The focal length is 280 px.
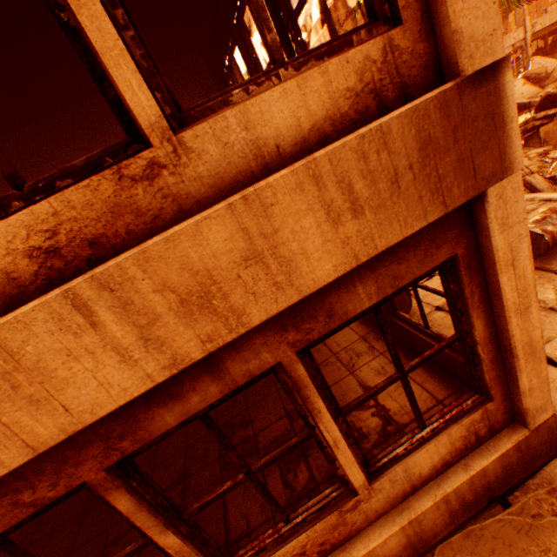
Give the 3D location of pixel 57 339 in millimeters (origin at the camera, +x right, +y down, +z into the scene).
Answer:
(-1058, 294, 1335)

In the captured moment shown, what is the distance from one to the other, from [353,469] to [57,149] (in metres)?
8.75

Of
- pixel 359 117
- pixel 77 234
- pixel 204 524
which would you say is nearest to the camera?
pixel 77 234

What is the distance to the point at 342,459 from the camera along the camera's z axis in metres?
2.24

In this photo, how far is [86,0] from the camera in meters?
1.16

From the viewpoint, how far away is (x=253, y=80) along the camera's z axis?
1467mm

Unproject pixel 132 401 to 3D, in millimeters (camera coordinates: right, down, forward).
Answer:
(-864, 730, 1651)

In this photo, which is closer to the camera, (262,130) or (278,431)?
(262,130)

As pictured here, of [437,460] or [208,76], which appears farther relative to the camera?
[208,76]

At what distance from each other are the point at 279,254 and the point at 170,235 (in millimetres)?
565

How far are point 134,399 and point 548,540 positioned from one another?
297cm

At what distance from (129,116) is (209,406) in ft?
5.71

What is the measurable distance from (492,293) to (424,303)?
3411 mm

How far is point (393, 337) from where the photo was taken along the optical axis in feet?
14.5

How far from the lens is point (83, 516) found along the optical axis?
412 cm

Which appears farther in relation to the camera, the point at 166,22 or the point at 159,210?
the point at 166,22

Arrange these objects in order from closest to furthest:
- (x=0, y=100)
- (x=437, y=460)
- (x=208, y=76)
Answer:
(x=437, y=460) → (x=0, y=100) → (x=208, y=76)

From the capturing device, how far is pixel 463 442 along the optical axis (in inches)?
103

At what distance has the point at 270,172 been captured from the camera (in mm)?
1529

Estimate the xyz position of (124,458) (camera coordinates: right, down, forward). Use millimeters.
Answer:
(-993, 1155, 1790)

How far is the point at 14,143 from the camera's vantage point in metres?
5.47

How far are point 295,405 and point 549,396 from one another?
244 cm

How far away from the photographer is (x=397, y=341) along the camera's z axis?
432cm
